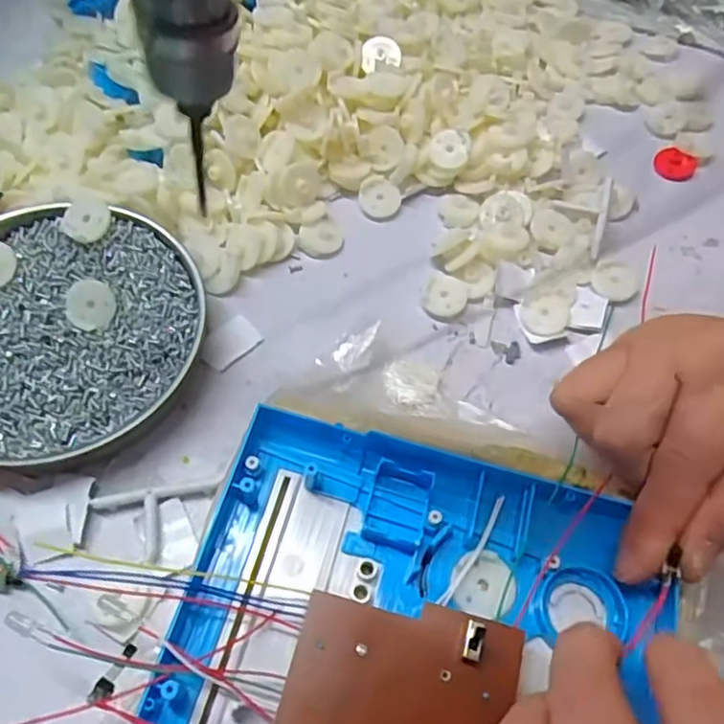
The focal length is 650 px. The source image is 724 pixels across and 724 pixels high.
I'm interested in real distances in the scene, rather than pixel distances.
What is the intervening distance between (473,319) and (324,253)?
8.6 cm

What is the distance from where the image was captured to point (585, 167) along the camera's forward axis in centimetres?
37.4

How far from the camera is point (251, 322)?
1.062ft

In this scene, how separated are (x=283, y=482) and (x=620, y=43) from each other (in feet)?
1.220

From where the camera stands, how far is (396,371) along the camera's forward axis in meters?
0.299

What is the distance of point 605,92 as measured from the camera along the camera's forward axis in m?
0.409

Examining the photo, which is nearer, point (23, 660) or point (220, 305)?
point (23, 660)

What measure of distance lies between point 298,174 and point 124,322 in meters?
0.118

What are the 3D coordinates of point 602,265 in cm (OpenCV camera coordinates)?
(12.5, -5.0, 33.8)

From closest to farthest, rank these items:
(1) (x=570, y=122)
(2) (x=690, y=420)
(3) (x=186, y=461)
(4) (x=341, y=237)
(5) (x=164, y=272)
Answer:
(2) (x=690, y=420)
(3) (x=186, y=461)
(5) (x=164, y=272)
(4) (x=341, y=237)
(1) (x=570, y=122)

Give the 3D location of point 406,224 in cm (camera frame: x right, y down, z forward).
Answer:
(2.4, -7.5, 35.8)

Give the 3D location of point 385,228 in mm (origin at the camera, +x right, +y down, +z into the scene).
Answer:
(13, -73, 356)

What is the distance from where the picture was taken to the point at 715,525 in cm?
22.1

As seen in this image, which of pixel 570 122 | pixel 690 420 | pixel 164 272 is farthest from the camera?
pixel 570 122

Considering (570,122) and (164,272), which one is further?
(570,122)

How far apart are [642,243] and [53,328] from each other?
307 mm

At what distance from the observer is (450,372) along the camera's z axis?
12.36 inches

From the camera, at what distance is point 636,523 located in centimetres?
23.0

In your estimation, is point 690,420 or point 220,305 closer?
point 690,420

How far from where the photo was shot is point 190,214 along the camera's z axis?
338 millimetres

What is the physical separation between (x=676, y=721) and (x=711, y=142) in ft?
1.143

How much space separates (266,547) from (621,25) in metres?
0.415

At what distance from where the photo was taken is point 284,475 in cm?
24.7
